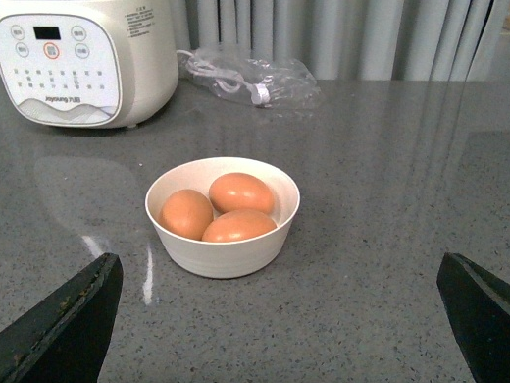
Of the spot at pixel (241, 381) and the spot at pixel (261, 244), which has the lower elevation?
spot at pixel (241, 381)
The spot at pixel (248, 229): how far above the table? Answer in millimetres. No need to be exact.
41
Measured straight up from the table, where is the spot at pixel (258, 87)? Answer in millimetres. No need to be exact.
31
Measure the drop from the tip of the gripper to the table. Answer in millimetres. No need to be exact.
140
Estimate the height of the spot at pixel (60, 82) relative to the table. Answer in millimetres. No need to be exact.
78
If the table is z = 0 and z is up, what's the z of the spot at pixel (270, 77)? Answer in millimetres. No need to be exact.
41
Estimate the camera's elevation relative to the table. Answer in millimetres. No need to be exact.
210
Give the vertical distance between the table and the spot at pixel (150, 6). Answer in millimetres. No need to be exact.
152
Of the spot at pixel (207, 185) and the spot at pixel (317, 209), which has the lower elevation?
spot at pixel (317, 209)
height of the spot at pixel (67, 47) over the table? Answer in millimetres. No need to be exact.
117
